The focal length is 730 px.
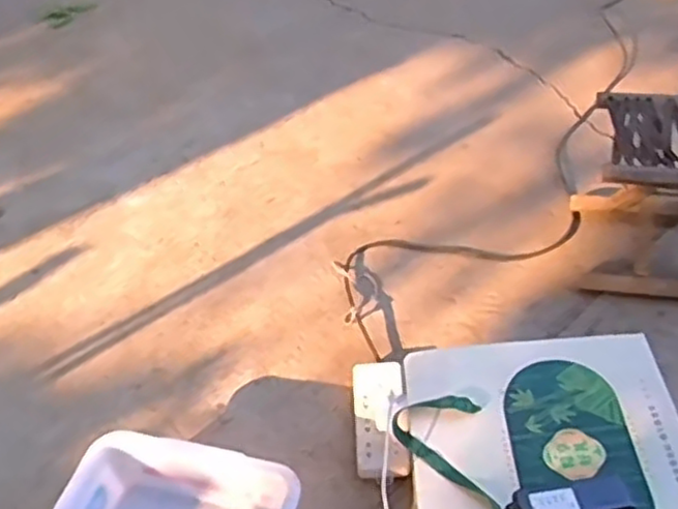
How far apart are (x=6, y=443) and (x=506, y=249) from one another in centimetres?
93.0

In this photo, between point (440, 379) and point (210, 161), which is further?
point (210, 161)

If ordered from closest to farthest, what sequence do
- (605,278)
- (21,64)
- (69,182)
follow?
(605,278), (69,182), (21,64)

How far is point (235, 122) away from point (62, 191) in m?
0.46

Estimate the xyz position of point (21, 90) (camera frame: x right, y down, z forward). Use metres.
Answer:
(-0.782, -0.403, 1.839)

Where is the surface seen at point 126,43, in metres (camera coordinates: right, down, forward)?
(-0.576, -0.572, 2.026)

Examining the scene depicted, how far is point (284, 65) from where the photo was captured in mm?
1970

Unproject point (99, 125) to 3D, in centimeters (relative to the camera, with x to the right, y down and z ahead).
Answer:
(-53.5, -28.8, 166.4)

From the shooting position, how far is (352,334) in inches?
48.73

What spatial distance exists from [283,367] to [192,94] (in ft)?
3.04

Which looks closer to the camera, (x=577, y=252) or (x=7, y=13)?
(x=577, y=252)

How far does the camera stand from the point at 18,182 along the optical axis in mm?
1539

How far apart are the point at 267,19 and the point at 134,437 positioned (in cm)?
146.2

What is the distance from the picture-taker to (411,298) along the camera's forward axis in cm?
131.8

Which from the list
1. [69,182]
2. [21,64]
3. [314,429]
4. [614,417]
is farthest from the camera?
[21,64]

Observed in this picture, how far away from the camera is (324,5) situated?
217.7 cm

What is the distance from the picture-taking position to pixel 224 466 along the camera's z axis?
99.0cm

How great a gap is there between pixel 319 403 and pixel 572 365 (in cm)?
39.3

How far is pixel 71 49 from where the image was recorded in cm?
200.6

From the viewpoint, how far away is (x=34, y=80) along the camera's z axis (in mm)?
1915

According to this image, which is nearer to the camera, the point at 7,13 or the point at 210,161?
the point at 210,161

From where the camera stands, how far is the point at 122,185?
1.57 meters

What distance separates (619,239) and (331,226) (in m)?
0.55
